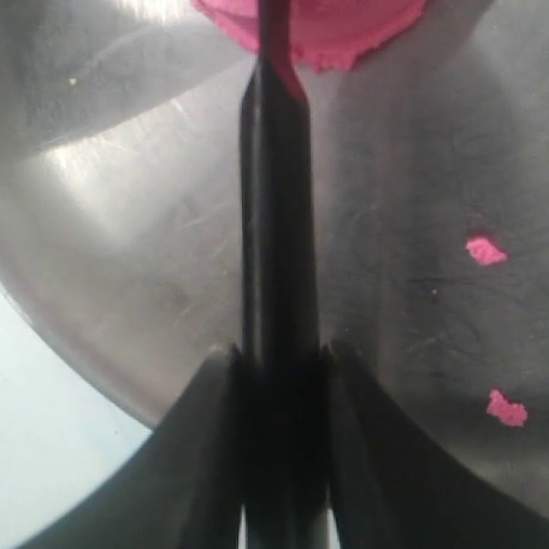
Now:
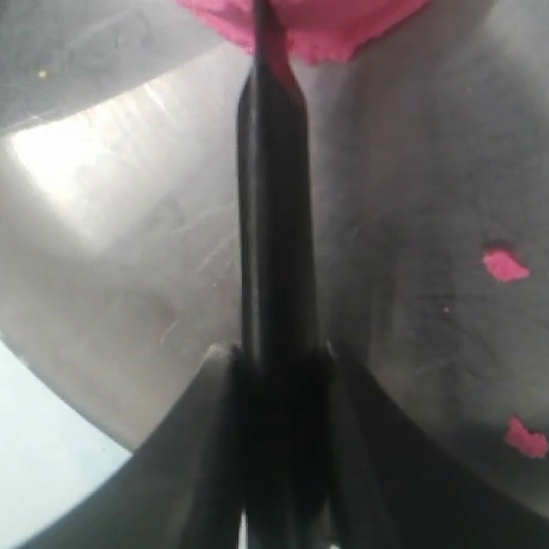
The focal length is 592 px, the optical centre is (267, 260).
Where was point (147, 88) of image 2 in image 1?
[168, 94]
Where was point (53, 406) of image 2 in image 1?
[70, 392]
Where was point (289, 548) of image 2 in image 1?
on the gripper
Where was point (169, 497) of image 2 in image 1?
on the gripper
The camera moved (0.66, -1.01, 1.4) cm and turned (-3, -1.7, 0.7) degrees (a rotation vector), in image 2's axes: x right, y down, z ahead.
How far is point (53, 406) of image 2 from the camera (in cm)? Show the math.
Same point in image 1: (70, 392)
Lens distortion: small
Corrected for the turn = (70, 392) rotated by (3, 1.7, -0.7) degrees = (93, 361)
Shift in y = 361 - 406 = -45 px
Pixels from centre = 361 - 260 = 101 px
Depth = (focal length * move down - pixels from centre * move ahead) / shift = (592 * (-1.01) - 101 * 1.4) / (-45) = (-597.92 - 141.4) / (-45) = -739.32 / (-45) = 16.4 cm
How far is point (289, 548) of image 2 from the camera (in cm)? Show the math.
Same point in image 1: it moves with the camera, so can't triangulate
Estimated depth ≈ 9.5 cm
